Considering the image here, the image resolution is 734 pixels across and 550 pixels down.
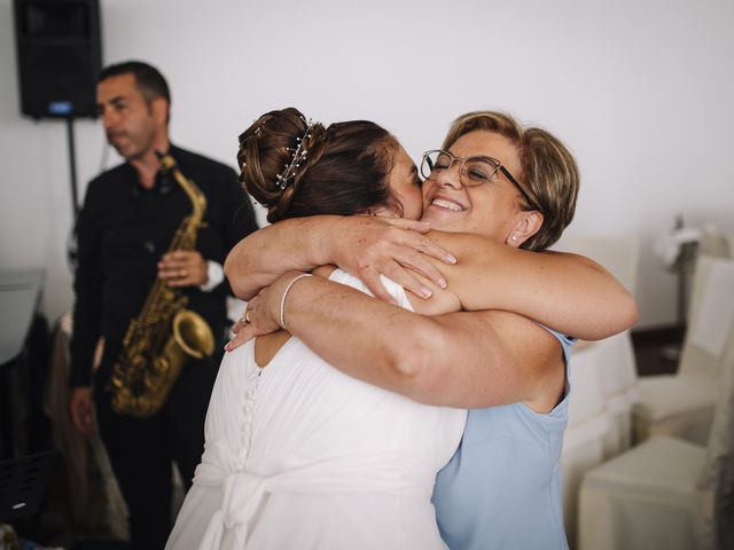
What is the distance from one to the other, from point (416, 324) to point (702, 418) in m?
2.76

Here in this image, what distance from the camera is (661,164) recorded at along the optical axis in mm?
6469

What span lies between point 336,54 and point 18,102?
2.11 m

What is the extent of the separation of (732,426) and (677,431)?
3.24 ft

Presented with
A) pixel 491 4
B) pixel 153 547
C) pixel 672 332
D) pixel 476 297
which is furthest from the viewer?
pixel 672 332

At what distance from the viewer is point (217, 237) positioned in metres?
2.69

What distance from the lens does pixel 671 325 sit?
666 cm

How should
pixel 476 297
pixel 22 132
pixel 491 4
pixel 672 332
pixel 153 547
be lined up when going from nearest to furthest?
pixel 476 297 → pixel 153 547 → pixel 22 132 → pixel 491 4 → pixel 672 332

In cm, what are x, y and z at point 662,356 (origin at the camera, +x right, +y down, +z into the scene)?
(250, 69, 604)

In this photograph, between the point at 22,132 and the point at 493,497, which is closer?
the point at 493,497

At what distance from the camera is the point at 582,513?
8.28 feet

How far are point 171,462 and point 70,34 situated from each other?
2750 mm

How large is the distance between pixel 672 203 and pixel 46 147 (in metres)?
5.26

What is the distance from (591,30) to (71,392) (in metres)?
5.08

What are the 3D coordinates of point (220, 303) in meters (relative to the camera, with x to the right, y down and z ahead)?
(-0.56, 0.11, 2.72)

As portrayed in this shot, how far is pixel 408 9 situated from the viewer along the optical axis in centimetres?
526

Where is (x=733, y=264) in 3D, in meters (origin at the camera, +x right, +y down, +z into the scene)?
(1.74, -0.05, 3.38)

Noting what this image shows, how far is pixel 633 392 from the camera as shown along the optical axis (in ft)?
10.6

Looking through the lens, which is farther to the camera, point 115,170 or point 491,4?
point 491,4

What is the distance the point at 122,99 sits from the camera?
2.82 meters

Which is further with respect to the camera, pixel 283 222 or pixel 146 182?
pixel 146 182

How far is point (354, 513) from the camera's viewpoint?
108 centimetres

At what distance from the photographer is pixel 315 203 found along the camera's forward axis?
132 centimetres
